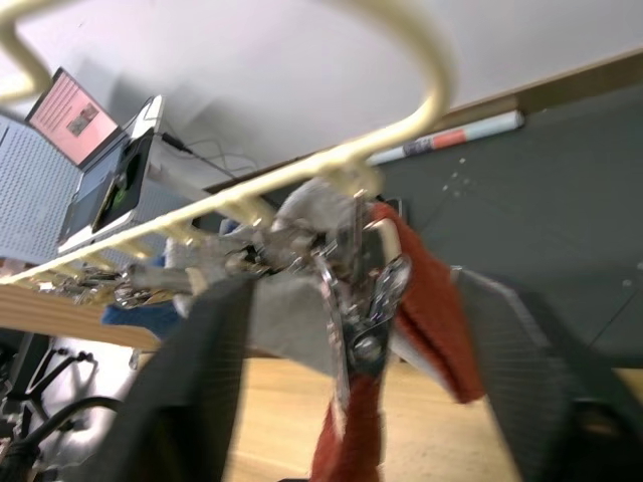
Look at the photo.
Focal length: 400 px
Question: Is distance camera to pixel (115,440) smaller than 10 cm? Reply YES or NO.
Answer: YES.

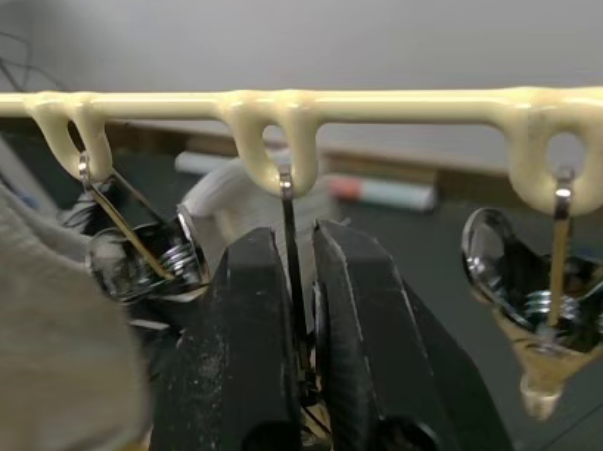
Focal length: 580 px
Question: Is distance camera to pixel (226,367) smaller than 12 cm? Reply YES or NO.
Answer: YES.

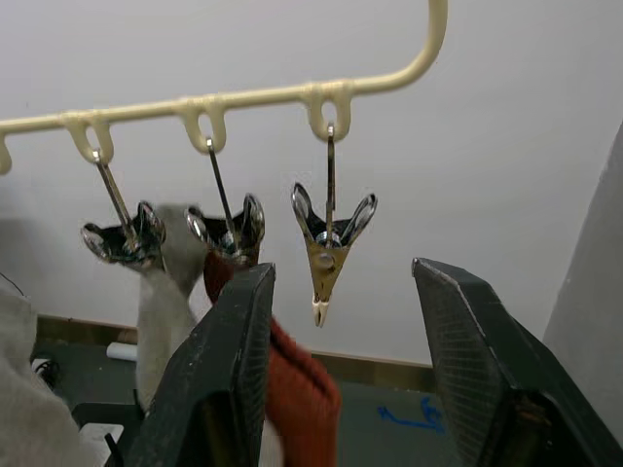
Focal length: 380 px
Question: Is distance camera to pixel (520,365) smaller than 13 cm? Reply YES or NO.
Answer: YES.

